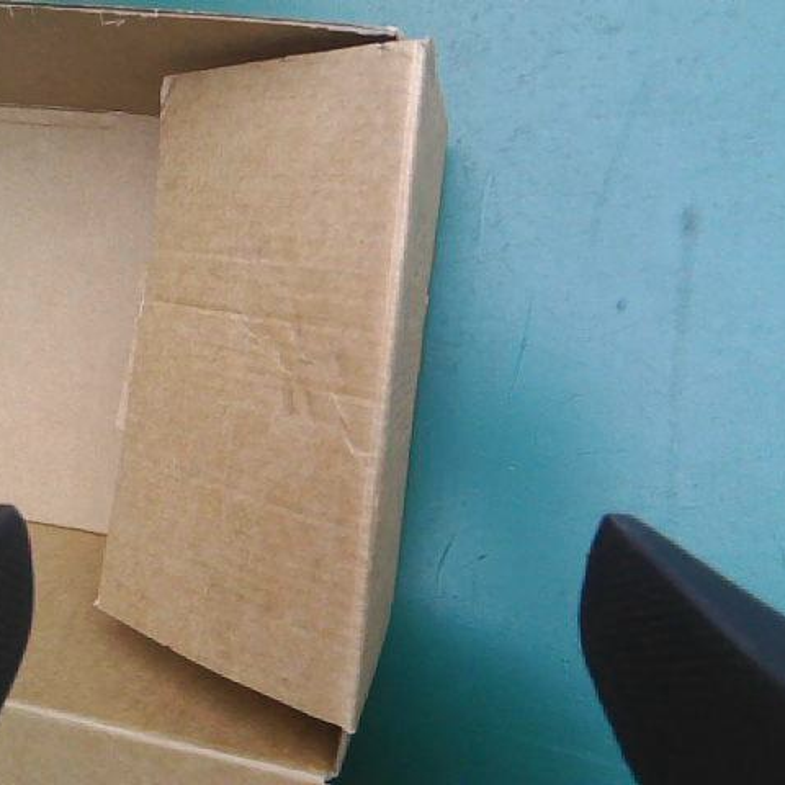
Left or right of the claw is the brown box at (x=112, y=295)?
left

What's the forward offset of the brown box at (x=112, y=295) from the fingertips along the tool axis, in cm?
approx. 22.7 cm

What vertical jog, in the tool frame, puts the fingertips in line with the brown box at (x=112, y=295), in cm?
down: 2.5 cm

